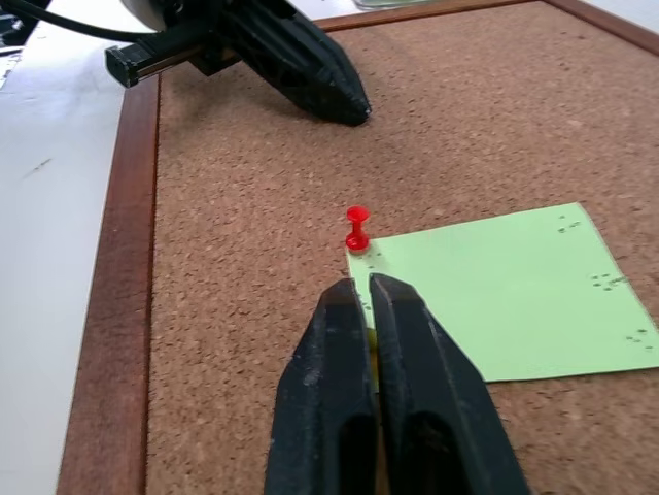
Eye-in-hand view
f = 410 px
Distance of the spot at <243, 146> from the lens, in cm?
About 17.4 centimeters from the camera.

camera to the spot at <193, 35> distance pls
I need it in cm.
Its depth is about 17.7 centimeters.

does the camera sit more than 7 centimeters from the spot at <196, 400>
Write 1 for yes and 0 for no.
1

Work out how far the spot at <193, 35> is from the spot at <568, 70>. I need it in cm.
approx 18.9 centimeters

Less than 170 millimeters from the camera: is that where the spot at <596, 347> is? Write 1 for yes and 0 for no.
1

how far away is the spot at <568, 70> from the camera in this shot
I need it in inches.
8.2 inches, roughly.

